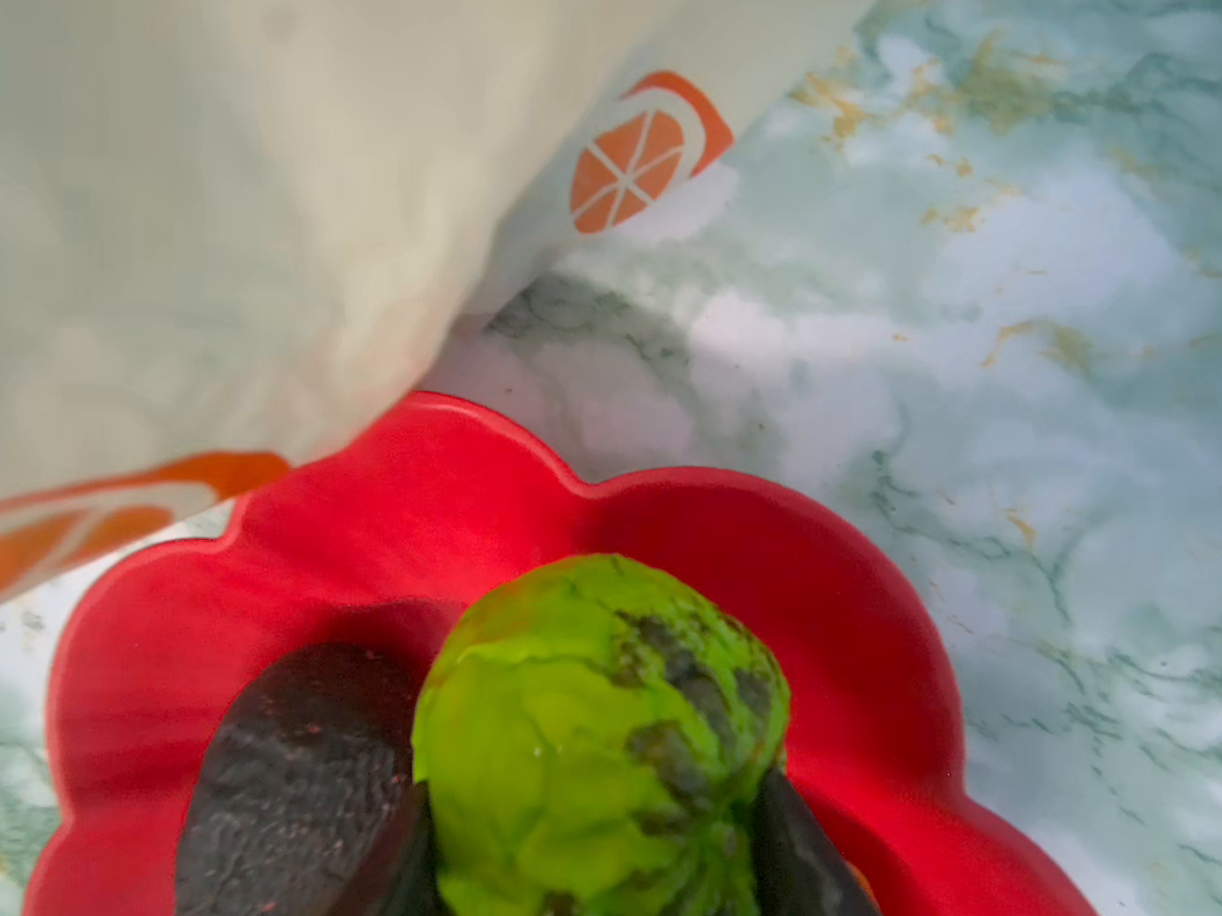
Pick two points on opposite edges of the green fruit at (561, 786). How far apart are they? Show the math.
Physical size ≈ 4.4 cm
Edge pixels: (430, 786), (757, 786)
Size in pixels = 757 - 430 = 327 px
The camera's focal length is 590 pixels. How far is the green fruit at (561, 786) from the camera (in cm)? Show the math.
Distance = focal length × physical size / size in pixels = 590 × 4.4 / 327 = 7.9 cm
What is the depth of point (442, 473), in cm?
13.6
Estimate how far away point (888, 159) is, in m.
0.15
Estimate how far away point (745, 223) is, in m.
0.15
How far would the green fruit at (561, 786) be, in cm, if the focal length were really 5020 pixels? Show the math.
Distance = focal length × physical size / size in pixels = 5020 × 4.4 / 327 = 67.5 cm
